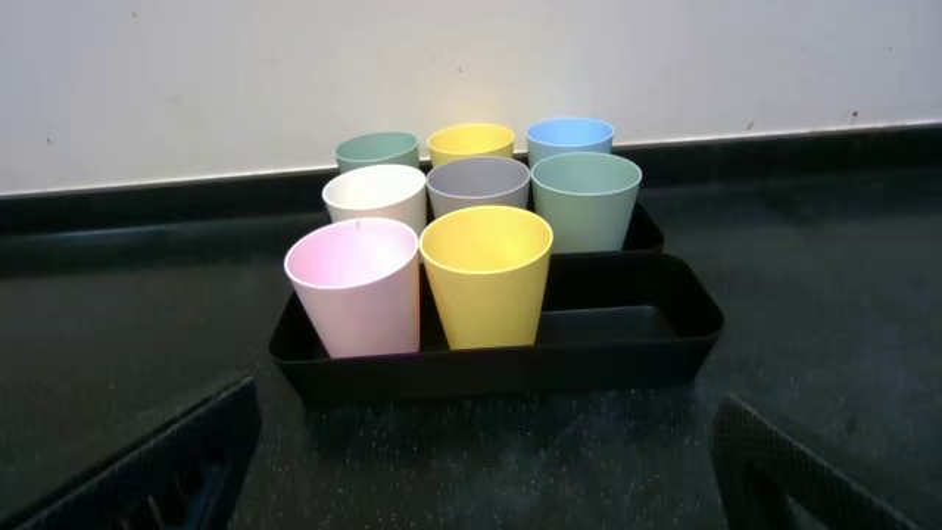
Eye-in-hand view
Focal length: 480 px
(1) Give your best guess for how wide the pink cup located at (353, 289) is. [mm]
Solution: 70 mm.
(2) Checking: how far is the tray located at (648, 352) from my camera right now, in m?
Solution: 0.27 m.
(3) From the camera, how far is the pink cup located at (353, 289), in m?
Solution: 0.25 m.
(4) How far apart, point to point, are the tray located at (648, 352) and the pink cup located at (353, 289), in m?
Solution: 0.17 m.
